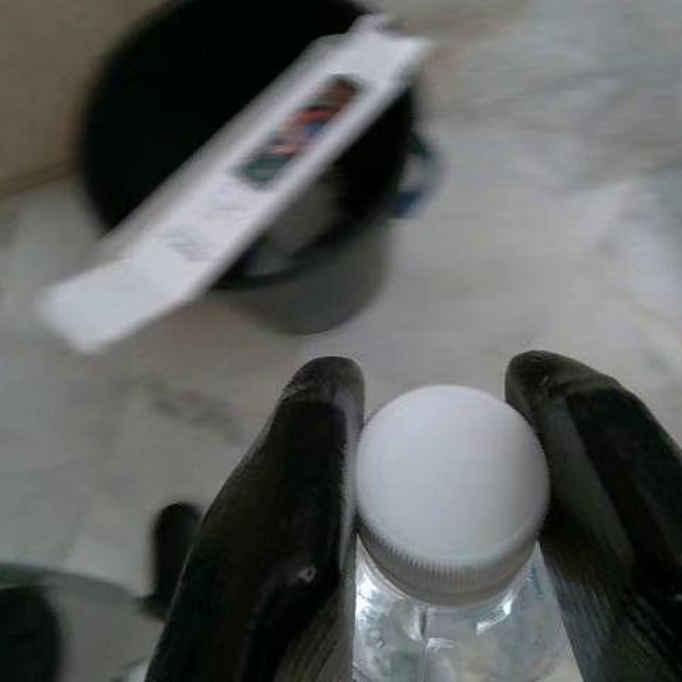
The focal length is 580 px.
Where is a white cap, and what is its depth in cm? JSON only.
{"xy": [452, 472], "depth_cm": 7.7}
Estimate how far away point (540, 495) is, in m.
0.075
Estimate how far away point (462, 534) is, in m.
0.072
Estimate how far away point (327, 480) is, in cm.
6.3
